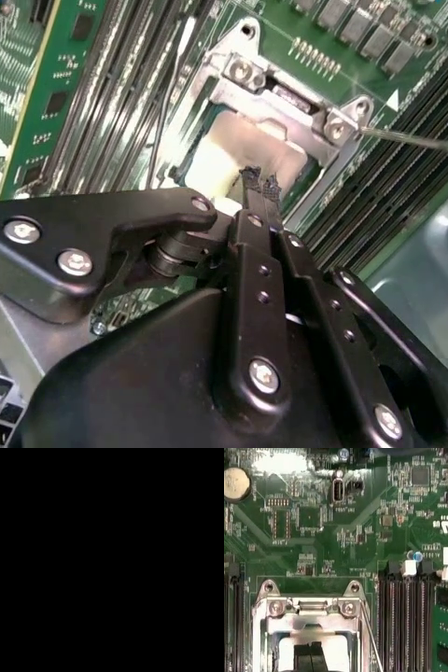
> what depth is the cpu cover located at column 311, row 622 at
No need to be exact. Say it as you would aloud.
One hundred seventy-one millimetres.
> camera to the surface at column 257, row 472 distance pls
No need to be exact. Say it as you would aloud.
One hundred sixty-nine millimetres.
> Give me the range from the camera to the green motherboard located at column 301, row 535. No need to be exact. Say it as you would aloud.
One hundred seventy-six millimetres.
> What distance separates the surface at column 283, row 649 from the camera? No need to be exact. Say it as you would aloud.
One hundred fifty-nine millimetres.
